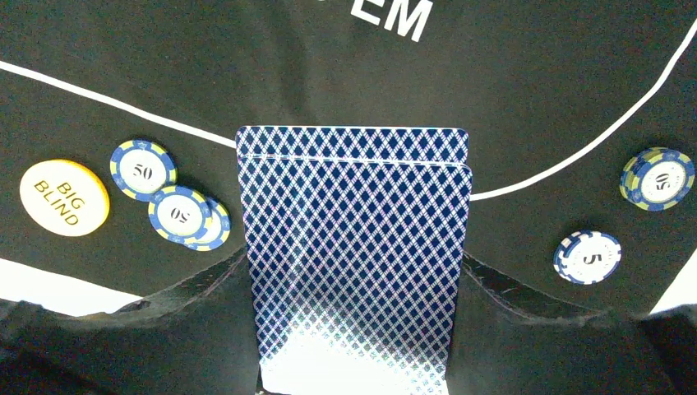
Determine whether the yellow BIG BLIND disc is wider than 0.03 metres.
Answer:
yep
